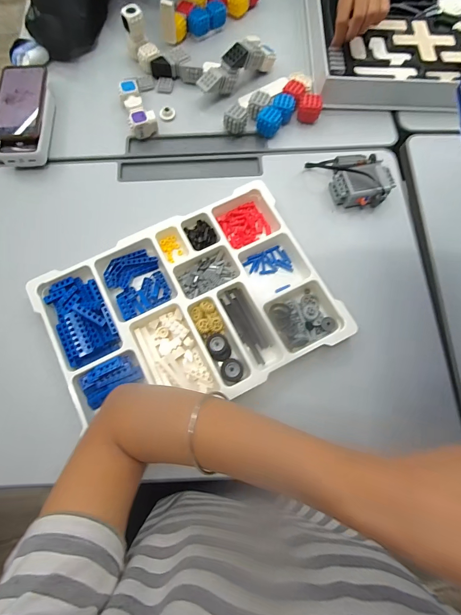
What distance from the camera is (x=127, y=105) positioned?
1.697 ft

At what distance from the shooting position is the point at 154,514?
24.8 cm

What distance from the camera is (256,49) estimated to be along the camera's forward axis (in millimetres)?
541

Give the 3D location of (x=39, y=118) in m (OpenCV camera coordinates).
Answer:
(-0.308, -0.302, 0.478)

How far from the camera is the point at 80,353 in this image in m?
0.40

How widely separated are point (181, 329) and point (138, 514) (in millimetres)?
229

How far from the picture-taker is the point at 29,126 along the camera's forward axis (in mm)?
469

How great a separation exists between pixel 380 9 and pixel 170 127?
14.06 inches

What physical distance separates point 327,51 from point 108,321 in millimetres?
564

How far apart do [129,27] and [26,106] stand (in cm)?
22.7

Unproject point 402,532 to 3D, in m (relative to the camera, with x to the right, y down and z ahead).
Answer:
(0.077, 0.102, 0.151)

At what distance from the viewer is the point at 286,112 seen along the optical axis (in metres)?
0.53

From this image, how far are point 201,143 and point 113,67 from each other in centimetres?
24.3

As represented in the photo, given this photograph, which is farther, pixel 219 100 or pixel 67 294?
pixel 219 100

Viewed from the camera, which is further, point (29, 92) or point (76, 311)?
point (29, 92)

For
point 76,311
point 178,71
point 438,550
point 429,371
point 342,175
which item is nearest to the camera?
point 438,550

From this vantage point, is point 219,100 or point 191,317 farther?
point 219,100

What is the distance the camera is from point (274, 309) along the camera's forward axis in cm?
45.5

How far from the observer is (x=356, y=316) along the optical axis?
1.566ft

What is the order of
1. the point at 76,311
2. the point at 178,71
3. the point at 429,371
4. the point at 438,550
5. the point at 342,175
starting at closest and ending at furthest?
the point at 438,550
the point at 76,311
the point at 429,371
the point at 342,175
the point at 178,71

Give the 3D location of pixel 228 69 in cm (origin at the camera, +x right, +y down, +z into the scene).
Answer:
(-0.6, -40.0, 53.1)

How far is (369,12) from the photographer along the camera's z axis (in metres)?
0.49

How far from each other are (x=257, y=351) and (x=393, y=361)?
186mm
